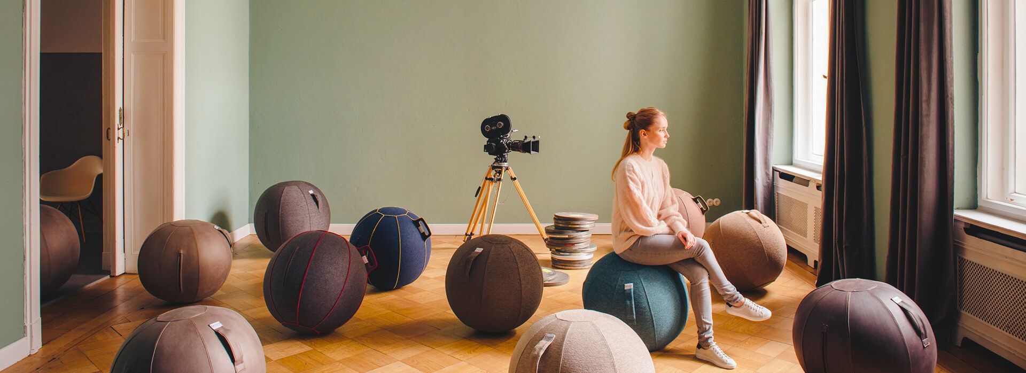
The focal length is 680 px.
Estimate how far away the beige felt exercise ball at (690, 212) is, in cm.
437.1
